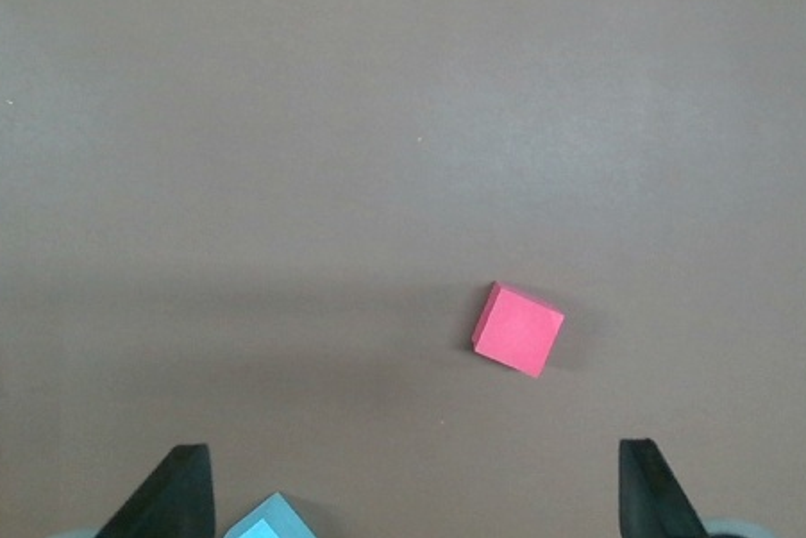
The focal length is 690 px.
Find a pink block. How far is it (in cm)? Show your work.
Position in the image: (517, 329)
Edge pixels: (481, 314), (552, 344)
Size in the image = √((552 - 481)² + (344 - 314)²) = 77 px
Physical size ≈ 6.5 cm
Depth = focal length × physical size / size in the image = 690 × 6.5 / 77 = 58.2 cm
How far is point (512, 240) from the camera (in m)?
0.65
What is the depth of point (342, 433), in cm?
64.4
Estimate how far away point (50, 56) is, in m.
0.64
